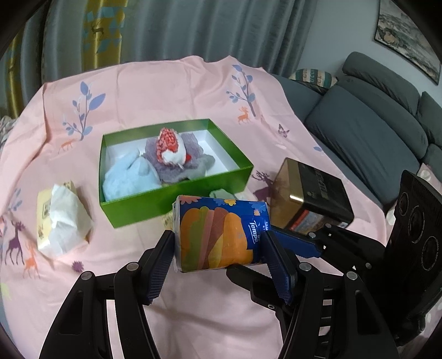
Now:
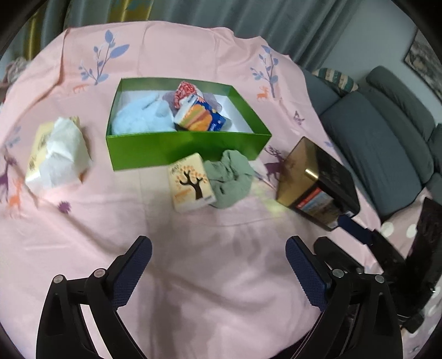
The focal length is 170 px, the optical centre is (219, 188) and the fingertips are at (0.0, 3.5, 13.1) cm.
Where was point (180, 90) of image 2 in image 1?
[162, 140]
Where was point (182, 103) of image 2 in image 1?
[164, 157]
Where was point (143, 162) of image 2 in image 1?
[138, 217]
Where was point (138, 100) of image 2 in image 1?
[122, 159]
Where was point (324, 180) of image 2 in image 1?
[310, 201]
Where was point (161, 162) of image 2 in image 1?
[154, 213]
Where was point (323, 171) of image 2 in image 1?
[308, 191]
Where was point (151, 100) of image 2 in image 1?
[132, 159]
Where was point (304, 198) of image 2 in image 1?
[295, 221]
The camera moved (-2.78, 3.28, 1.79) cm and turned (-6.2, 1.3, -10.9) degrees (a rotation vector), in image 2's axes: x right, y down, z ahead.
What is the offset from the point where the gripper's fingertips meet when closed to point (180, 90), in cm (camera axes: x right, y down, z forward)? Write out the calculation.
In image 1: (162, 140)
Lens distortion: too large to triangulate
Depth by eye: about 24.3 cm
Right of the camera: about -6.4 cm
Down from the camera: about -16.3 cm
Offset = (right, down, depth) - fingertips = (-6.4, -16.3, 24.3) - (0.0, 3.5, 13.1) = (-6.4, -19.8, 11.2) cm
Between the fingers? no
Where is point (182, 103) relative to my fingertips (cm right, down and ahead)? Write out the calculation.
In image 1: (164, 157)
Lens distortion: too large to triangulate
Depth by eye: about 23.4 cm
Right of the camera: about -5.7 cm
Down from the camera: about -13.0 cm
Offset = (right, down, depth) - fingertips = (-5.7, -13.0, 23.4) - (0.0, 3.5, 13.1) = (-5.7, -16.5, 10.3) cm
Between the fingers? no
